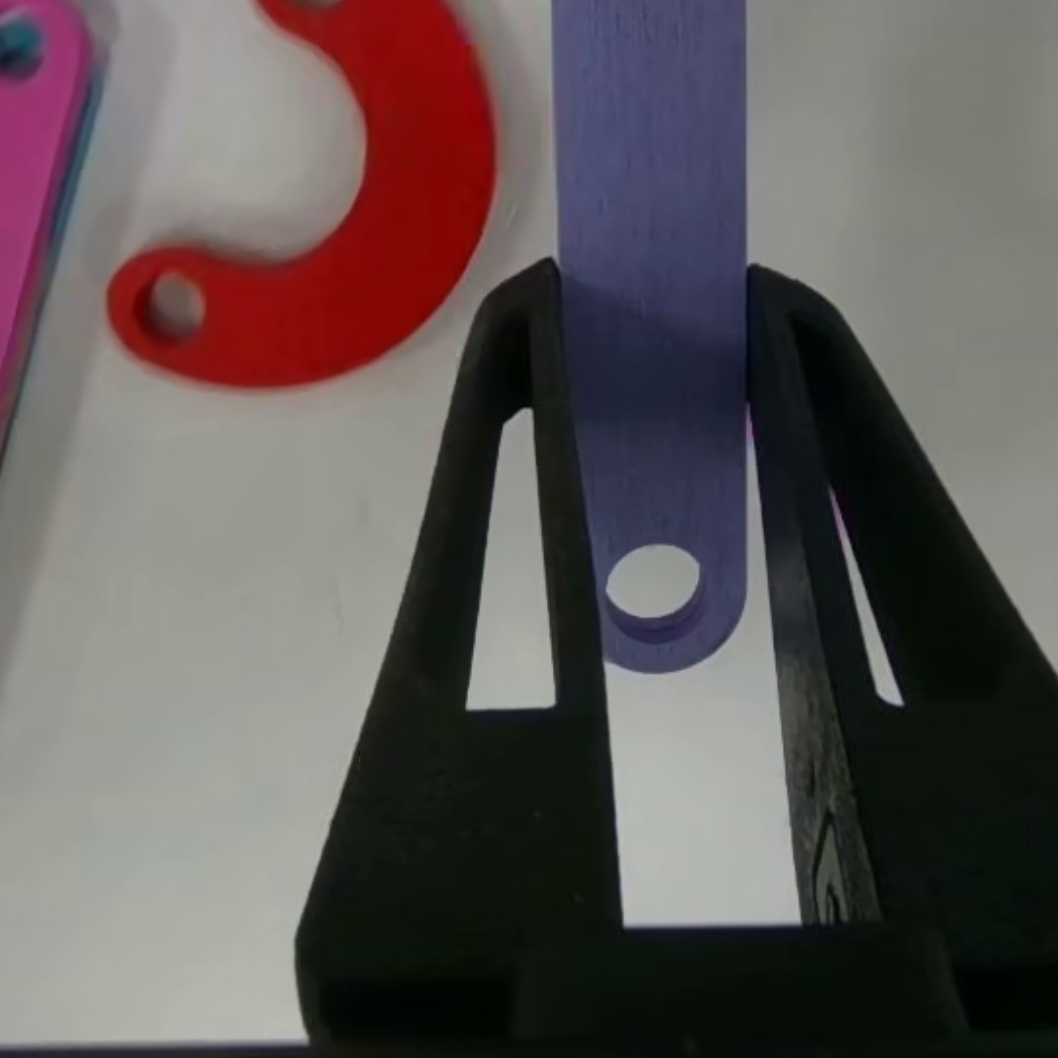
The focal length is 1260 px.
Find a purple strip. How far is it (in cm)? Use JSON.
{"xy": [645, 61], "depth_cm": 11.8}
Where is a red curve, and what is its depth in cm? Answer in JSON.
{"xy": [361, 226], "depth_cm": 17.7}
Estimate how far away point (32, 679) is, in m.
0.192
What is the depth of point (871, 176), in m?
0.181
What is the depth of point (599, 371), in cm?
12.6
